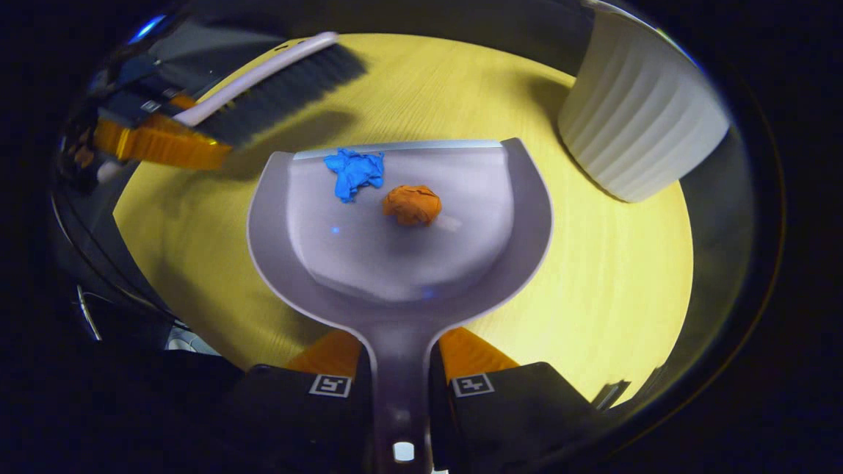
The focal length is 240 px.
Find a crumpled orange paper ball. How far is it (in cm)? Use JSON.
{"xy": [412, 204], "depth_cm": 14.8}
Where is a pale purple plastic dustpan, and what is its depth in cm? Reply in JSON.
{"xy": [399, 267], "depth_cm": 14.4}
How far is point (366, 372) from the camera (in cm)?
7.4
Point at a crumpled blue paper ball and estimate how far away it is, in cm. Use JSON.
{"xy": [353, 173], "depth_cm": 16.4}
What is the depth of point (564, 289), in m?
0.139
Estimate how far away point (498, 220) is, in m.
0.147
